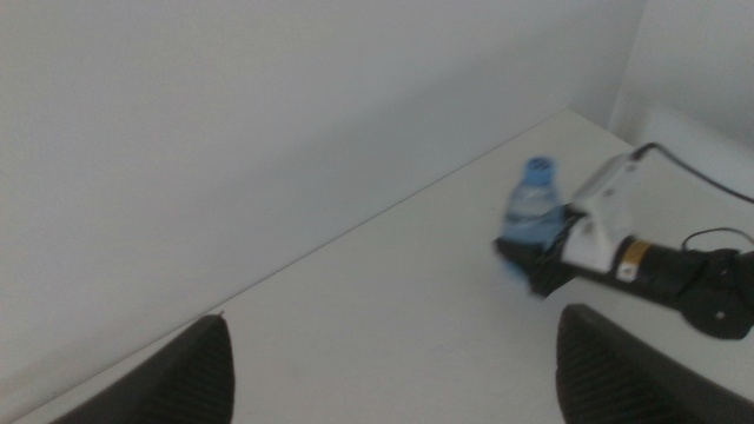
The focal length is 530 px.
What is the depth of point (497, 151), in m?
0.881
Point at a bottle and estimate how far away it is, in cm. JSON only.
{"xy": [533, 222], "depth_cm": 58.7}
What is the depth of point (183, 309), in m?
0.652
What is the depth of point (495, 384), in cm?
60.2
